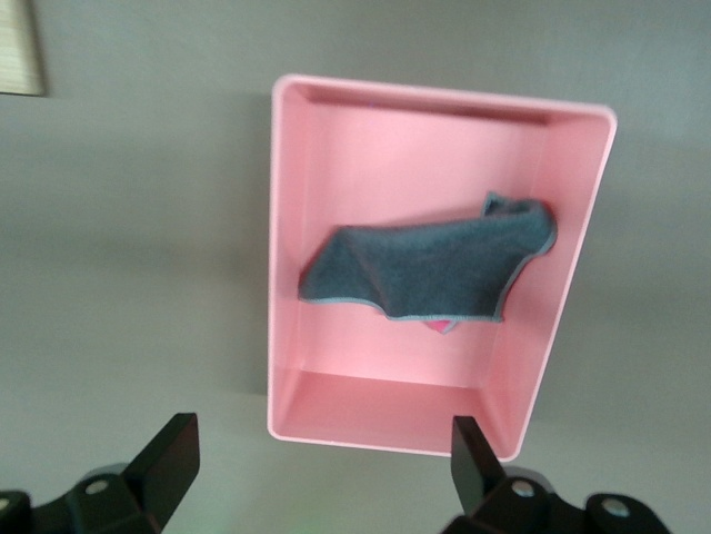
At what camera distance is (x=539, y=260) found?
402 millimetres

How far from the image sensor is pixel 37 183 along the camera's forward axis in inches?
17.00

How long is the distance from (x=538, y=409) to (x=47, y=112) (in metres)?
0.611

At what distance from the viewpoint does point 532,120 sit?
1.280ft

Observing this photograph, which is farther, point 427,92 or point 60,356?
point 60,356

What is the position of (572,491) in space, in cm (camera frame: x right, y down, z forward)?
(27.8, 28.8, 55.2)

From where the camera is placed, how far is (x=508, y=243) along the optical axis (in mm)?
394

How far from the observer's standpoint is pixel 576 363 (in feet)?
1.590

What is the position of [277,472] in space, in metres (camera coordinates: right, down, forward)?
(-0.106, 0.267, 0.561)

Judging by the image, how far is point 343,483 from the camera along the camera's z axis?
564 millimetres

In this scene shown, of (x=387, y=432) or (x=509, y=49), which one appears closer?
(x=509, y=49)

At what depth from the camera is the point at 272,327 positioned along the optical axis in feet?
1.207

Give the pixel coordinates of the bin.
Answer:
(272,245)

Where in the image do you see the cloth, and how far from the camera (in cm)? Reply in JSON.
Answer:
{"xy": [433, 267], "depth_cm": 42.7}

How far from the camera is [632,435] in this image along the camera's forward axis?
0.517 meters

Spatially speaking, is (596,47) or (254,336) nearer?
(596,47)

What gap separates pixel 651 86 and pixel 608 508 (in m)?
0.411

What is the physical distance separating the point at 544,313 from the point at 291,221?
0.241 meters

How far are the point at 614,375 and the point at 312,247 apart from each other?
1.222 ft
